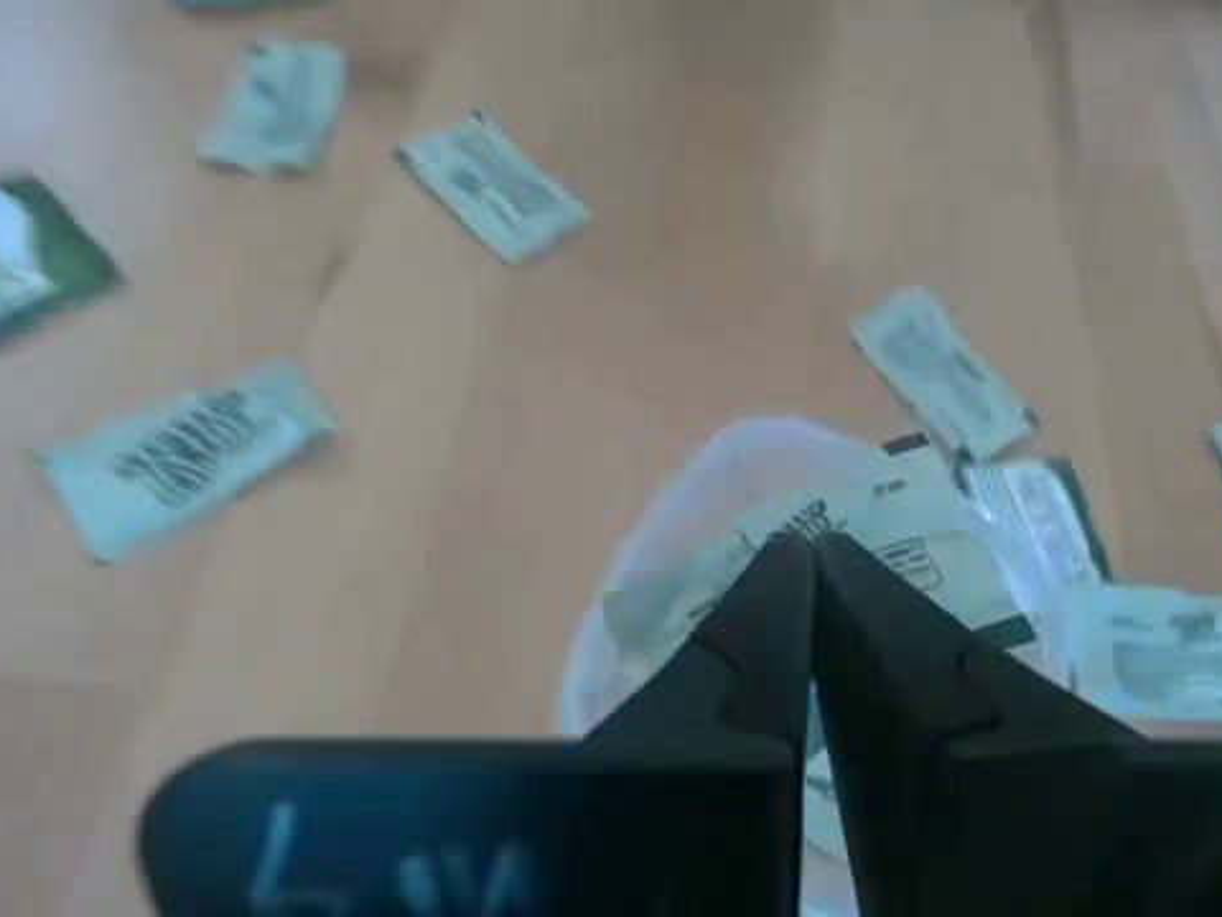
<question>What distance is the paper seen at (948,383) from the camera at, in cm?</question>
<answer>about 25.3 cm</answer>
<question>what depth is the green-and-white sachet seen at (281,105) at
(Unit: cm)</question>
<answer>about 27.0 cm</answer>
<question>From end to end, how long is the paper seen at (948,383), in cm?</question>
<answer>about 6.0 cm</answer>
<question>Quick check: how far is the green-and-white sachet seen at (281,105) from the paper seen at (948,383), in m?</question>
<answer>about 0.237 m</answer>
